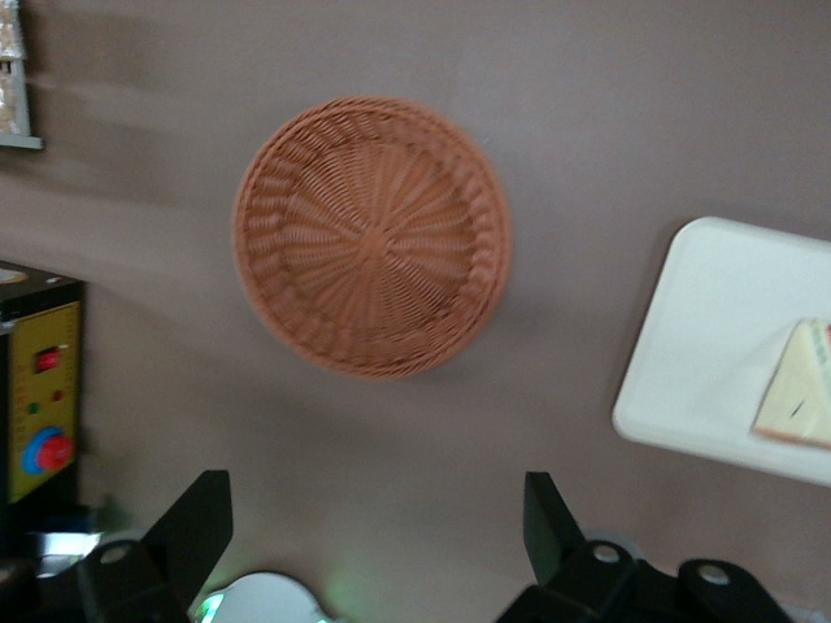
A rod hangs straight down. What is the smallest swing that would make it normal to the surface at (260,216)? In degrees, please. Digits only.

58

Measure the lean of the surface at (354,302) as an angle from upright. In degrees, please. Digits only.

88

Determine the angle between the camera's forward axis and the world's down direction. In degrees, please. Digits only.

15

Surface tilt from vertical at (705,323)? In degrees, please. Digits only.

90

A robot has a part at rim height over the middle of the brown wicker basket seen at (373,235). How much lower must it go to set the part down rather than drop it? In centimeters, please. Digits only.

4.8

